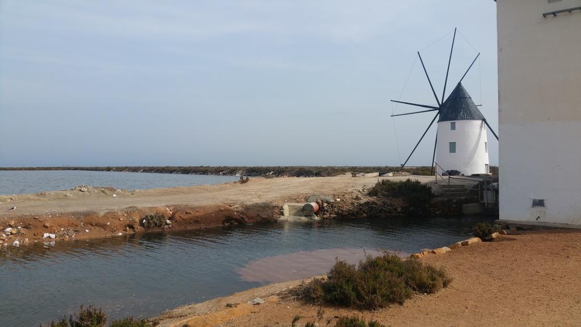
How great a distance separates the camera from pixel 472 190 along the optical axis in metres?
24.1

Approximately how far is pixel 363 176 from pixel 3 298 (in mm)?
29430

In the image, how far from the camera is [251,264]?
12203 millimetres

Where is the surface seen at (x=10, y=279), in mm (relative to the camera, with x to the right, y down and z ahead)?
(-7384, 3060, 10531)

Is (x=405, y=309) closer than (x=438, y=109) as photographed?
Yes

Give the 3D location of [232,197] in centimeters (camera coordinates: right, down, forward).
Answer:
(-335, 195, 2303)

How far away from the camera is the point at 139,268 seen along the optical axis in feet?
38.2

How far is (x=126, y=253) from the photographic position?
13.5m

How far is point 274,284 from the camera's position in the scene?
8859 millimetres

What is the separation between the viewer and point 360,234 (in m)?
17.6

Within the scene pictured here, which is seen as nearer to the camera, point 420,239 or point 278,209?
point 420,239

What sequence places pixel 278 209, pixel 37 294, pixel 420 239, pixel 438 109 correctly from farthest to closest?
pixel 438 109
pixel 278 209
pixel 420 239
pixel 37 294

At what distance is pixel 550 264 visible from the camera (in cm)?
903

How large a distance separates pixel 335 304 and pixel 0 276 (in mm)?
9594

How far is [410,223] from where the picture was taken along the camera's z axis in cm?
2069

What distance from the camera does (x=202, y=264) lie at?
1217 centimetres

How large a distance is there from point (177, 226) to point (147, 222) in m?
1.30

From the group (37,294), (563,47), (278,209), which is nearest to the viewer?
(37,294)

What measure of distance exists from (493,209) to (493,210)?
0.51 feet

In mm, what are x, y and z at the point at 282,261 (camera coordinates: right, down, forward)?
(-258, 3069, 12523)

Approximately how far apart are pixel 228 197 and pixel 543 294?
59.0 feet

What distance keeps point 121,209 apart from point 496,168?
46.6 meters

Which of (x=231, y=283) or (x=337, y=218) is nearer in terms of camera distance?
(x=231, y=283)
